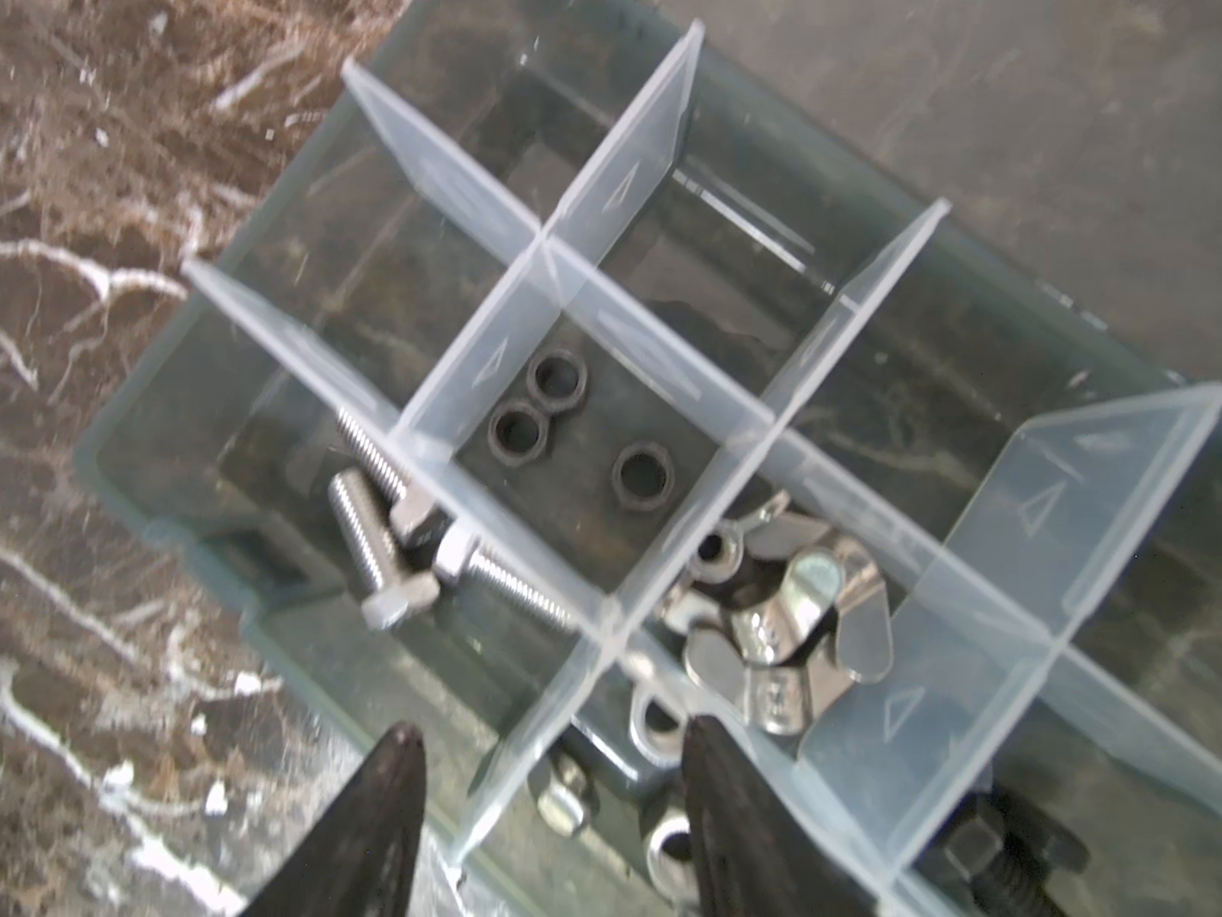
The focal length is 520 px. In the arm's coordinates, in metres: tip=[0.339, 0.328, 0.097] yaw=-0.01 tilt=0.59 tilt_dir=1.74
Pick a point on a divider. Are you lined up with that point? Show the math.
Divider: pixel (562, 706)
Spot straight below the gripper: (563, 698)
Offset right in the picture: about -0.001 m
Offset up in the picture: about -0.004 m
Picture right, in the arm's axes = (cos(yaw), sin(yaw)) = (cos(-0.01), sin(-0.01)) = (1.000, -0.010)
Picture up, in the arm's axes = (-sin(yaw), cos(yaw)) = (0.010, 1.000)
Move = offset right * picture right + offset up * picture up = -0.001 * (1.000, -0.010) + (-0.004) * (0.010, 1.000) = (-0.001, -0.004) m
Goal = tip + move = (0.339, 0.328) + (-0.001, -0.004) = (0.338, 0.324) m
Length of the move = sqrt((-0.001)^2 + (-0.004)^2) = 0.004 m
Lined up (within 0.02 m)? 0.004 < 0.02, so yes
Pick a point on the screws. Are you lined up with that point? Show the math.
Screws: pixel (377, 554)
Spot straight below the gripper: (563, 698)
Offset right in the picture: about -0.064 m
Offset up in the picture: about 0.027 m
Picture right, in the arm's axes = (cos(yaw), sin(yaw)) = (cos(-0.01), sin(-0.01)) = (1.000, -0.010)
Picture up, in the arm's axes = (-sin(yaw), cos(yaw)) = (0.010, 1.000)
Move = offset right * picture right + offset up * picture up = -0.064 * (1.000, -0.010) + 0.027 * (0.010, 1.000) = (-0.064, 0.028) m
Goal = tip + move = (0.339, 0.328) + (-0.064, 0.028) = (0.275, 0.356) m
Length of the move = sqrt((-0.064)^2 + 0.028^2) = 0.070 m
Lined up (within 0.02 m)? 0.070 >= 0.02, so no
